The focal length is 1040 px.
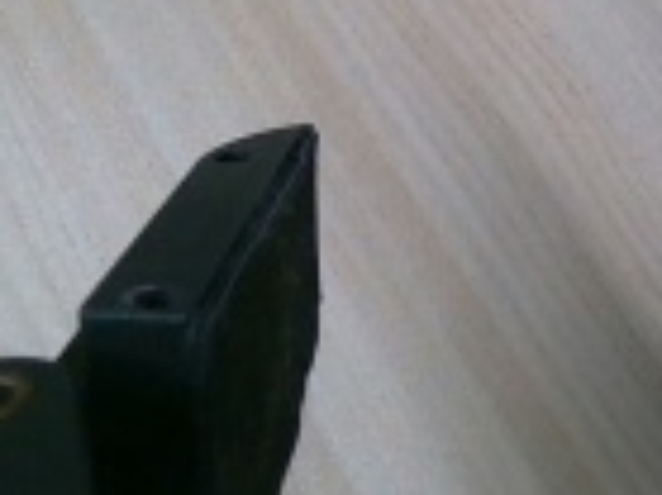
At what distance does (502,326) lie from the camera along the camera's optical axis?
0.469 ft

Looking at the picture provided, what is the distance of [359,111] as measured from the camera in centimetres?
15.5

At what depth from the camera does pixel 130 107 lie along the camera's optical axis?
0.542 ft

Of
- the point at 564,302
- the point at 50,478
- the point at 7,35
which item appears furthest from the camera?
the point at 7,35

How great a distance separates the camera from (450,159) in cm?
15.0

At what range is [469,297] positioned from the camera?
14.5cm

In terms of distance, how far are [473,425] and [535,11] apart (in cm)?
6.1

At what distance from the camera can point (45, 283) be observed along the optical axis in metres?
0.162

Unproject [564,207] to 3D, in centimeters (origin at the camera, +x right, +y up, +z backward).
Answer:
(3.3, 0.6, -14.4)

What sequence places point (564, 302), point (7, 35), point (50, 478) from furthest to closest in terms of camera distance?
point (7, 35), point (564, 302), point (50, 478)

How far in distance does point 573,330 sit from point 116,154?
0.074 m

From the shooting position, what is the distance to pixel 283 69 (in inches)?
6.28

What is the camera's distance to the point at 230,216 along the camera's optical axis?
0.084 m

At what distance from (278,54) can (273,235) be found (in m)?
0.080

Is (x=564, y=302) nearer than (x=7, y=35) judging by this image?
Yes

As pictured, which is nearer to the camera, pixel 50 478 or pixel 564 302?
pixel 50 478

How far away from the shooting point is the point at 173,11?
16.7cm

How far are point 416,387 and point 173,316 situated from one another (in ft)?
0.257

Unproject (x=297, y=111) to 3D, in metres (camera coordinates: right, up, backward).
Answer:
(-0.005, 0.021, -0.158)

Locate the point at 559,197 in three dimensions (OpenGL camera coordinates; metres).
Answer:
(0.033, 0.007, -0.144)

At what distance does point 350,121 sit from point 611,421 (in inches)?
2.25

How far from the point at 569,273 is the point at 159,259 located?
7.8 cm
